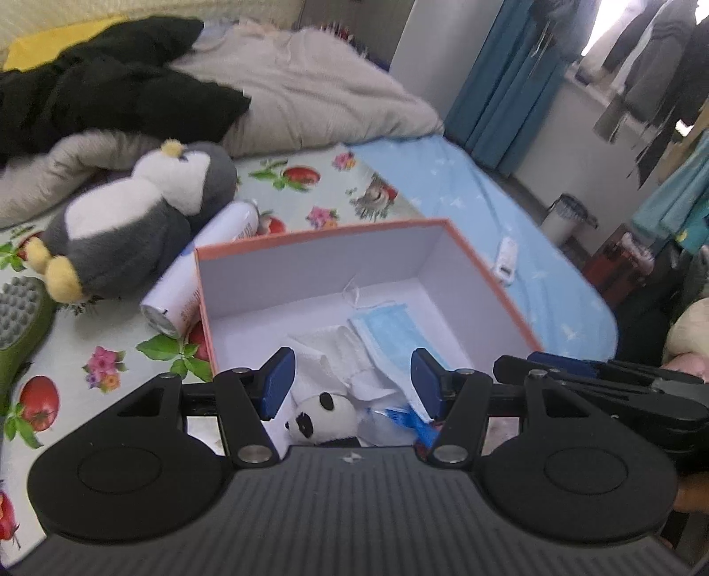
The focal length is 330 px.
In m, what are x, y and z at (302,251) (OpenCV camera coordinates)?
(-0.055, -0.028, 0.350)

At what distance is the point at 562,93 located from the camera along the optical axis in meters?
1.610

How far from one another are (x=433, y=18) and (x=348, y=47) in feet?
2.940

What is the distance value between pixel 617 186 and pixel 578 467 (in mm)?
2278

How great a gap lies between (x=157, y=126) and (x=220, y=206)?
185 millimetres

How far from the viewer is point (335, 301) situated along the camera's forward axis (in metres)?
0.431

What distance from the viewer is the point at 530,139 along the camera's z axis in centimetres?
190.3

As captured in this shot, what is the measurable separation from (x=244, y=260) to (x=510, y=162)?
7.459 ft

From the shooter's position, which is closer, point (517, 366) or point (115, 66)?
point (517, 366)

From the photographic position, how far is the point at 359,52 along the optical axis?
5.159ft

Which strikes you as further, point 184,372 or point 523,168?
point 523,168

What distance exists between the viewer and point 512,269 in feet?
1.874

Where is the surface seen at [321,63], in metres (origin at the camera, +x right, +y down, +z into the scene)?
(-0.103, -0.667, 0.873)

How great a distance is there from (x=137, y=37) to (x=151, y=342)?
685 millimetres

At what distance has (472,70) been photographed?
6.255 feet

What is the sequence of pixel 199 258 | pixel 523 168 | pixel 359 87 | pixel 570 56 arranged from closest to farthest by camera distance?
pixel 199 258
pixel 359 87
pixel 570 56
pixel 523 168

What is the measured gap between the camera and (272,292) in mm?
380

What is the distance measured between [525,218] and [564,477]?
0.841m

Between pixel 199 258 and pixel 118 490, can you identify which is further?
pixel 199 258

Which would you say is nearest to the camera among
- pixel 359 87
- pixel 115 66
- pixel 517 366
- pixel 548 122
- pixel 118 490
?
pixel 118 490

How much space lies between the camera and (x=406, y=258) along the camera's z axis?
442 mm

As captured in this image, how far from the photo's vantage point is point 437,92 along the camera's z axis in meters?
1.973

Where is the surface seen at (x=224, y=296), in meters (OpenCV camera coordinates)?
(-0.142, 0.020, 0.344)
